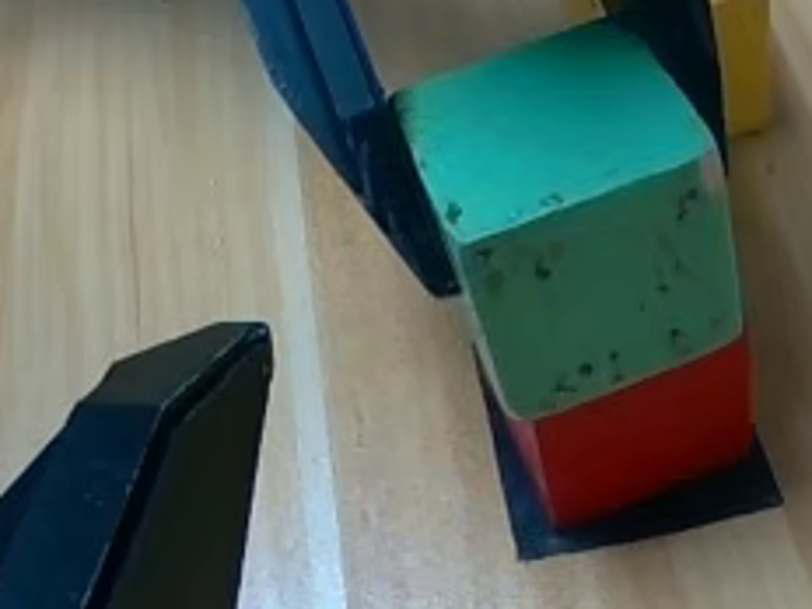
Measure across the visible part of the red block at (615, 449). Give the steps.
Actual span ≈ 4.1 cm
Edges: (536, 479), (752, 399)
Span in pixels = √((752 − 536)² + (479 − 399)²) = 230 px
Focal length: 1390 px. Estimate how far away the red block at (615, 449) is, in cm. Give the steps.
Depth = focal length × actual span / span in pixels = 1390 × 4.1 / 230 = 24.8 cm
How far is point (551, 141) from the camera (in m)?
0.211
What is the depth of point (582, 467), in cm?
24.3
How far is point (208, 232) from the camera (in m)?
0.322
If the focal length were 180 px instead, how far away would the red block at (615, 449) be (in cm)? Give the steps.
Depth = focal length × actual span / span in pixels = 180 × 4.1 / 230 = 3.2 cm
